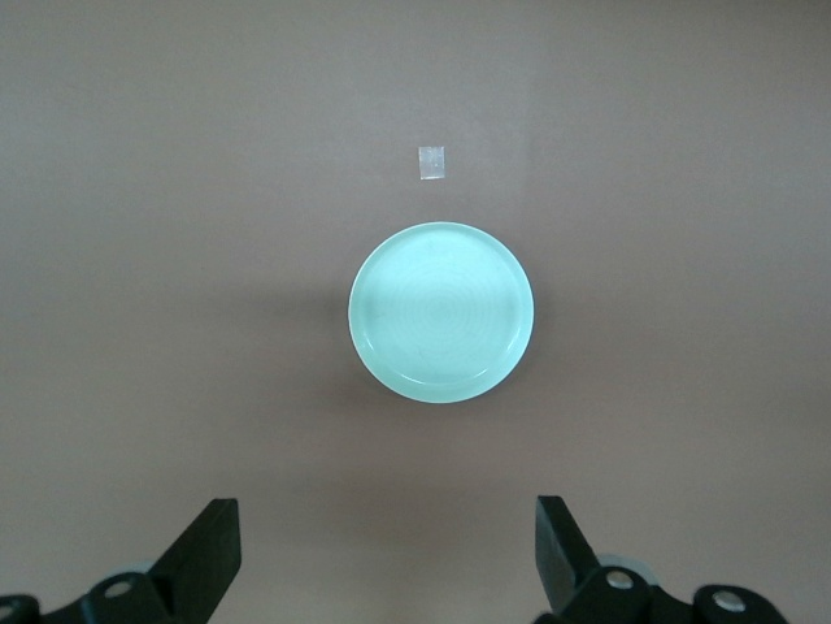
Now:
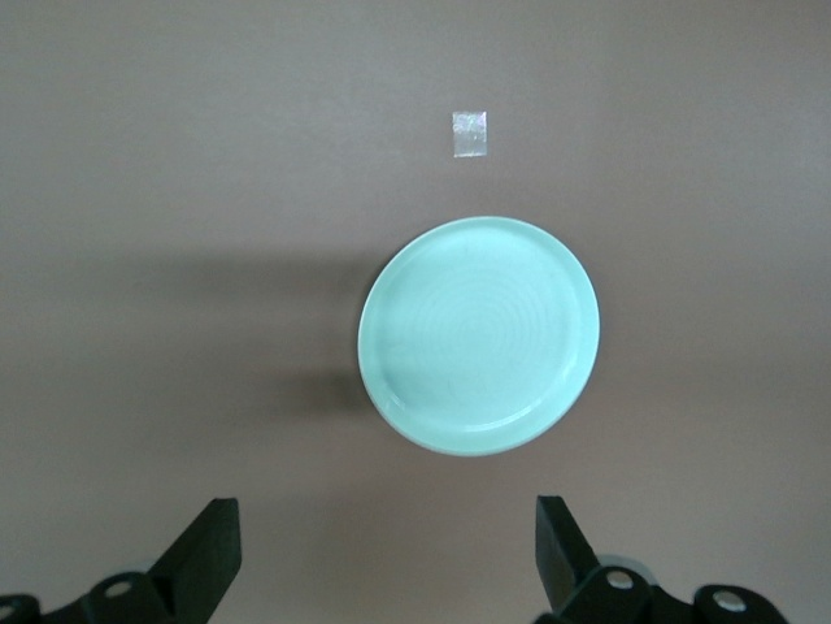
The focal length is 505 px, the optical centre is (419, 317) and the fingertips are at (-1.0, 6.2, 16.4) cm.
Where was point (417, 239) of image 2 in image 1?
[392, 237]
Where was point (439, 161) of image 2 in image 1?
[409, 182]
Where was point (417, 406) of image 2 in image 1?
[397, 365]
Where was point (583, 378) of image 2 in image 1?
[524, 346]
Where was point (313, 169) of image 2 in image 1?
[320, 189]
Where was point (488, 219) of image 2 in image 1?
[445, 223]
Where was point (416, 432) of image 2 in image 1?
[396, 384]
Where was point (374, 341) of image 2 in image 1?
[362, 311]
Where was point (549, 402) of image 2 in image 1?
[500, 364]
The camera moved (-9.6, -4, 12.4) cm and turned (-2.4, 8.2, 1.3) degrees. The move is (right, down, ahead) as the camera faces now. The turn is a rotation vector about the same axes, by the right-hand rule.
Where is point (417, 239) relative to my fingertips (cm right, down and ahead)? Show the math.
Match in image 1: (392, 237)
Lens distortion: small
With the camera's turn undone = (392, 237) rotated by (2.4, -8.2, -1.3) degrees = (316, 215)
Disparity in x = 316 - 417 = -101 px
Pixels from centre = 316 - 419 = -103 px
Depth = (focal length · move right - pixels from centre · move ahead) / disparity = (505 · (-9.6) - (-103) · 12.4) / (-101) = (-4848 - (-1277.2)) / (-101) = -3570.8 / (-101) = 35.4 cm
Right of the camera = (x - centre x) · depth / focal length = (417 - 419) · 35.4 / 505 = -0.1 cm
Down from the camera = (y - centre y) · depth / focal length = (239 - 317) · 35.4 / 505 = -5.5 cm
Offset = (right, down, depth) - fingertips = (-0.1, -5.5, 35.4) - (-1.0, 6.2, 16.4) = (0.9, -11.7, 19.0) cm
Would the fingertips close on that exact spot? no
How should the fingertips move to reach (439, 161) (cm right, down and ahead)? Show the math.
Match in image 1: (409, 182)
Lens distortion: small
With the camera's turn undone = (409, 182) rotated by (2.4, -8.2, -1.3) degrees = (332, 158)
Disparity in x = 332 - 439 = -107 px
Pixels from centre = 332 - 419 = -87 px
Depth = (focal length · move right - pixels from centre · move ahead) / disparity = (505 · (-9.6) - (-87) · 12.4) / (-107) = (-4848 - (-1078.8)) / (-107) = -3769.2 / (-107) = 35.2 cm
Right of the camera = (x - centre x) · depth / focal length = (439 - 419) · 35.2 / 505 = 1.4 cm
Down from the camera = (y - centre y) · depth / focal length = (161 - 317) · 35.2 / 505 = -10.9 cm
Offset = (right, down, depth) - fingertips = (1.4, -10.9, 35.2) - (-1.0, 6.2, 16.4) = (2.4, -17.1, 18.8) cm
Would the fingertips close on that exact spot? no
